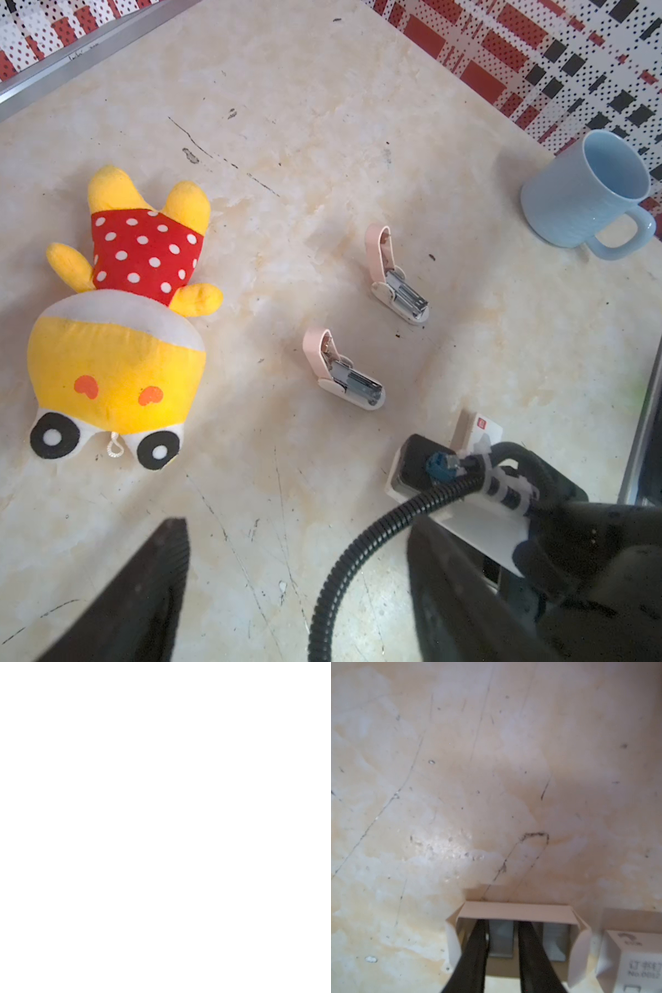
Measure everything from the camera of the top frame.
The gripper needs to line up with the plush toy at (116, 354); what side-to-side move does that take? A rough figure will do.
Left: 4 in.
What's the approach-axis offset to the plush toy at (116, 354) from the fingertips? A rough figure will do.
6 in.
